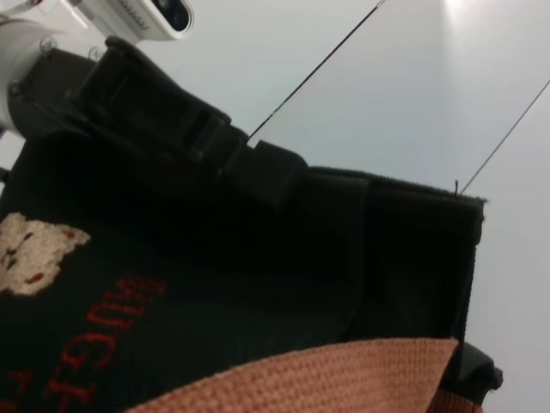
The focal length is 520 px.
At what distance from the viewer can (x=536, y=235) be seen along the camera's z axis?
569 mm

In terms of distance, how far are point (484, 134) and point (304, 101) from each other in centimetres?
26.2

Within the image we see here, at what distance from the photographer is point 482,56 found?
755 mm

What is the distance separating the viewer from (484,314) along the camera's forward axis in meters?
0.534

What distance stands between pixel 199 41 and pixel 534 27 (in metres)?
0.480

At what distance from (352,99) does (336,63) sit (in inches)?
3.48

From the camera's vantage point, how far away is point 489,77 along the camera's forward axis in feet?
2.388

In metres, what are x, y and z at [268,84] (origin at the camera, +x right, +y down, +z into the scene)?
(-0.018, -0.184, 0.782)

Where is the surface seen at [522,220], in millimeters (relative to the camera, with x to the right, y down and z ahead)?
(269, 14, 585)

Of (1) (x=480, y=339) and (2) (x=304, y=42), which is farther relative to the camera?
(2) (x=304, y=42)

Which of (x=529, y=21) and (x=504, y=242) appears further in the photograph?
(x=529, y=21)

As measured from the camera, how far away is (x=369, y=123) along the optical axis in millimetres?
733

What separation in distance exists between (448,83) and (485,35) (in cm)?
10.8

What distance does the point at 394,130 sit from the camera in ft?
2.347

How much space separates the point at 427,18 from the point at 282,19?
0.783 feet

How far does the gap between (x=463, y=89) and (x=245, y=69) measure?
1.011 feet

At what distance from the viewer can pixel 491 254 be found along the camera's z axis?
571 mm

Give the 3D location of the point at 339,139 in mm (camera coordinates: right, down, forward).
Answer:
(82, -95, 730)

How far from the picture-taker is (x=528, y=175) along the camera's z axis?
2.029ft

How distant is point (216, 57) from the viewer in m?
0.723
